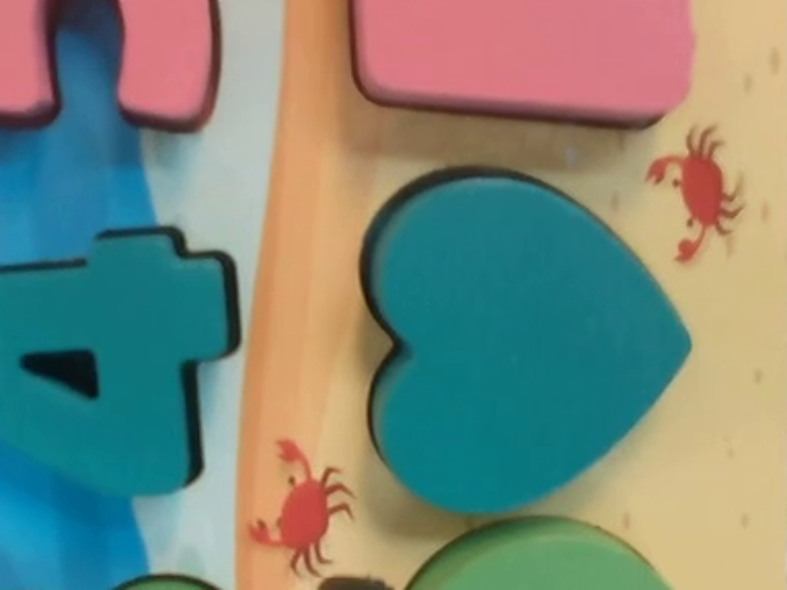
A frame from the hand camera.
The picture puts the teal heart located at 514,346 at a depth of five inches.
